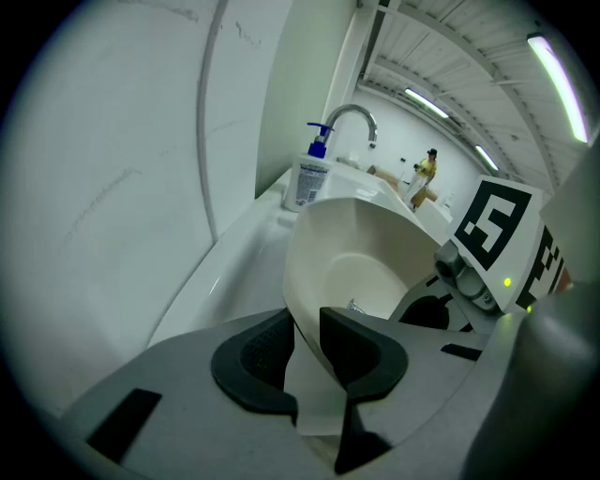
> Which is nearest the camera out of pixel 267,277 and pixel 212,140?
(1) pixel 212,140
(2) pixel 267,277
(1)
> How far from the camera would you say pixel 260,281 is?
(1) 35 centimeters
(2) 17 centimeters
(2)
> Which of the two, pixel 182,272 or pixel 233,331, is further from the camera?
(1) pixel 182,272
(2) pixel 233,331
(1)
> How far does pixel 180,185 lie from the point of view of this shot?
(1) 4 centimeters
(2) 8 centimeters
(2)
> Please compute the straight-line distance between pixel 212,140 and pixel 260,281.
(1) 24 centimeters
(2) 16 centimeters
(2)
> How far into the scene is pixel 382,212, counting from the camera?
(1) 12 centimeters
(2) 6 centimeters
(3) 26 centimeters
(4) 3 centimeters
(3)
